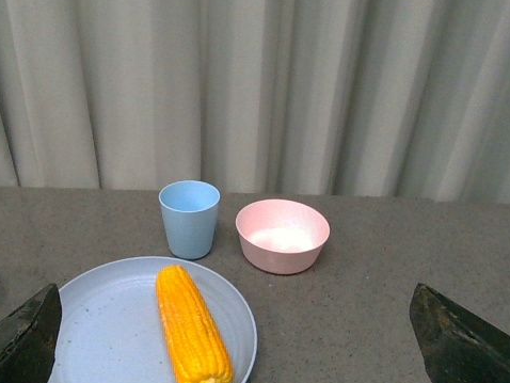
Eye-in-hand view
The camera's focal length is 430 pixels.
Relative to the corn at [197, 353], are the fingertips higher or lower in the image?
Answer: Higher.
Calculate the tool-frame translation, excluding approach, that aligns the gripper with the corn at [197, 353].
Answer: Left 4 millimeters, down 231 millimeters.
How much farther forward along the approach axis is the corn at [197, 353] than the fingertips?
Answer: 176 millimeters.
